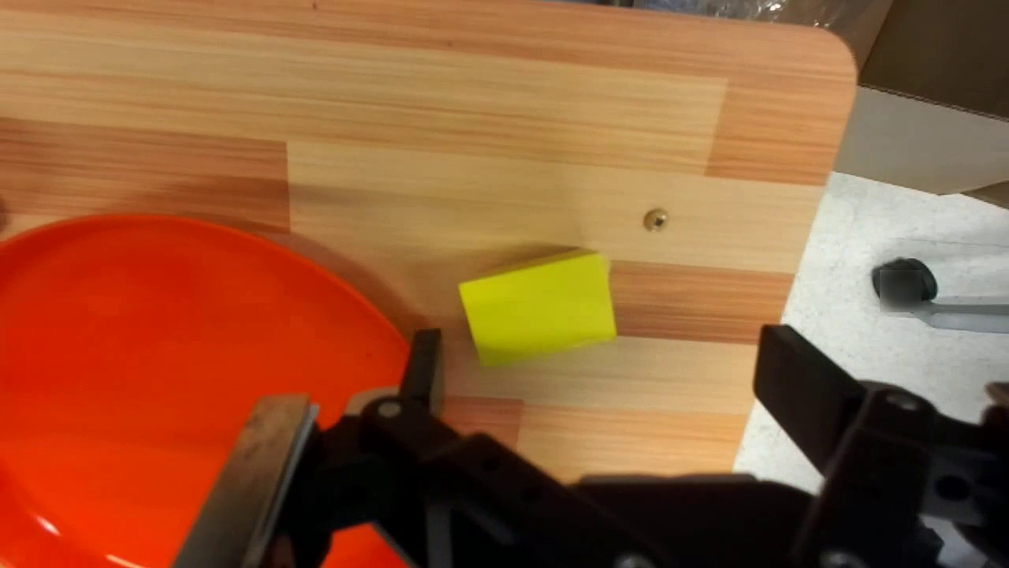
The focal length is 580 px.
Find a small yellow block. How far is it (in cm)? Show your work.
Pixel: (538, 306)
Edge pixels: (469, 323), (610, 291)
Apparent size = sqrt((610 - 469)^2 + (323 - 291)^2) = 145 px
Physical size: about 4.6 cm
Depth = focal length * physical size / apparent size = 580 * 4.6 / 145 = 18.4 cm
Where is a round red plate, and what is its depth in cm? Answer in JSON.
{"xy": [169, 320], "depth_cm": 19.2}
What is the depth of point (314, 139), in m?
0.17
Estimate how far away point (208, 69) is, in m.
0.16
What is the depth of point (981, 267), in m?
0.77
